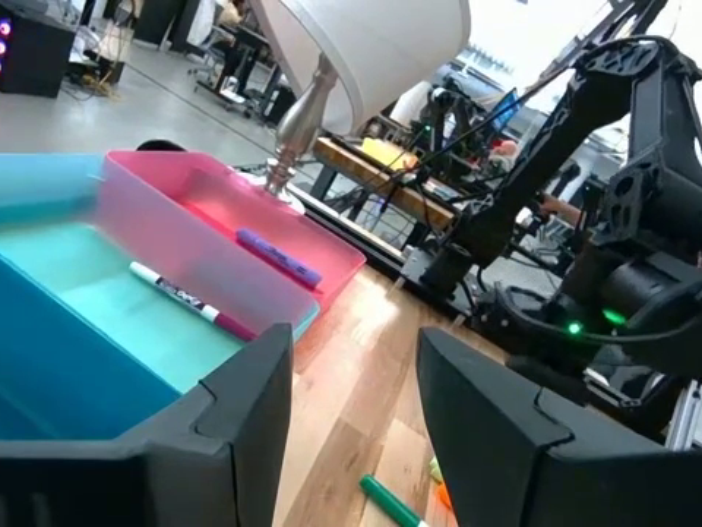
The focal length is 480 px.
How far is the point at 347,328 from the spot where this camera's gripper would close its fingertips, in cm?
42.9

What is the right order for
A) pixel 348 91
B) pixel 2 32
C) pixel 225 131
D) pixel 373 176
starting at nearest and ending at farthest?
pixel 348 91, pixel 373 176, pixel 2 32, pixel 225 131

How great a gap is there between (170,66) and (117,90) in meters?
1.348

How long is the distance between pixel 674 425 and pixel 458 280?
34.9 cm

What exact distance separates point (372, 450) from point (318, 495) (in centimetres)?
7.8

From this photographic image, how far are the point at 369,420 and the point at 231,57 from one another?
492.4 cm

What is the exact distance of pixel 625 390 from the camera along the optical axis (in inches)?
31.21

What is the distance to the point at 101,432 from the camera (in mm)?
234

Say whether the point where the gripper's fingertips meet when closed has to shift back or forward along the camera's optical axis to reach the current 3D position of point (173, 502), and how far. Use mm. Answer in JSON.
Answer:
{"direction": "back", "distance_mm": 73}

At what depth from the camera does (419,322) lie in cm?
66.2

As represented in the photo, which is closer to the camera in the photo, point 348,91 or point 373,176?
point 348,91

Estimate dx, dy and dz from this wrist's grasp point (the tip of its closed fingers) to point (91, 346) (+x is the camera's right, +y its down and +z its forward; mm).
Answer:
(-132, 21, 117)

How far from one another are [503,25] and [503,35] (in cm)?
7.9

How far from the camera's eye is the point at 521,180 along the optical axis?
657mm

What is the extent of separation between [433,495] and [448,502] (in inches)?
0.51

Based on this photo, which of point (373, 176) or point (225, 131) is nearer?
point (373, 176)

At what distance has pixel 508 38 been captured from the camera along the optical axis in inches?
156.58

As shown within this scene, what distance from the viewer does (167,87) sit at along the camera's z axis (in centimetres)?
489.9

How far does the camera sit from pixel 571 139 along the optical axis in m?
0.614

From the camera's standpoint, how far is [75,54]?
139.94 inches

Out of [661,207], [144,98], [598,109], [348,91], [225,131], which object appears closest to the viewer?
[661,207]

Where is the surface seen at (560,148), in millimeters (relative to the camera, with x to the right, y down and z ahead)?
(267, -146, 623)

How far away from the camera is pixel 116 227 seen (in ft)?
1.419

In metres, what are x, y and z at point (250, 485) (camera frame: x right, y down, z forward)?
(-0.014, 0.031, 0.065)

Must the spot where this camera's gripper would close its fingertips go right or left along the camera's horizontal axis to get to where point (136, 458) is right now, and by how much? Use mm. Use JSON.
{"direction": "left", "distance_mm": 18}

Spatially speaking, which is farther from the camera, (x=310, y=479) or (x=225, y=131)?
(x=225, y=131)

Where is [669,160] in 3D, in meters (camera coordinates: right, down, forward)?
(0.255, -0.083, 0.397)
